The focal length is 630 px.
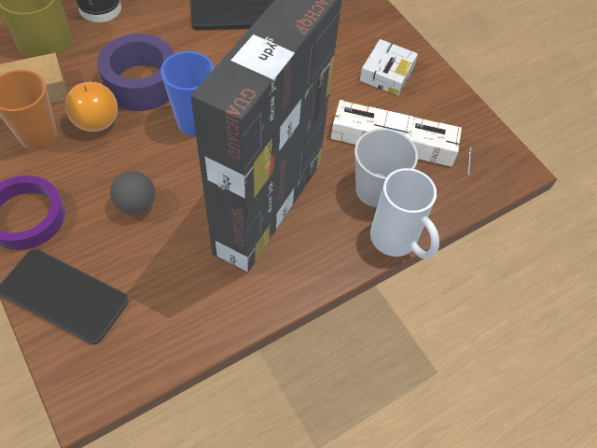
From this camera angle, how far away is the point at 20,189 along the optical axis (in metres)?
0.848

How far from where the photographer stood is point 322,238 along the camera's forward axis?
0.843 meters

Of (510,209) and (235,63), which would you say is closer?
(235,63)

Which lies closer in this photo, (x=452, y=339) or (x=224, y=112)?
(x=224, y=112)

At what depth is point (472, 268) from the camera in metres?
1.652

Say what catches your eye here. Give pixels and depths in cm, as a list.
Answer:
- box (264,124): 61.4 cm
- cup (27,119): 82.9 cm
- mug (401,224): 76.6 cm

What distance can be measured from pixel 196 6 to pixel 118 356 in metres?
0.596

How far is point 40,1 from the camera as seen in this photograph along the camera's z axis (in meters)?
0.985

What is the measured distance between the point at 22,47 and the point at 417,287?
1062 mm

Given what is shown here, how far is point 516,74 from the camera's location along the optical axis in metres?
2.035

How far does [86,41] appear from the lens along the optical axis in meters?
1.007

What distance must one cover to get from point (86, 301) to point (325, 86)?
38.6cm

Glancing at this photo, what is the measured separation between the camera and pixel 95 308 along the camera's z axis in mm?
767

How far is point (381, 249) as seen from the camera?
2.732 feet

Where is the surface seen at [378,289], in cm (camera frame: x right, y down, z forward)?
(20.5, 16.8, 160.6)

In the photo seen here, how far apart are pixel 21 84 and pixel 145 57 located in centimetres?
19.1

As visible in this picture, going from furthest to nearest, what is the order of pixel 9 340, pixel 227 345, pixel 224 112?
1. pixel 9 340
2. pixel 227 345
3. pixel 224 112

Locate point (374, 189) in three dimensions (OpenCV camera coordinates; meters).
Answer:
(0.100, -0.046, 0.826)
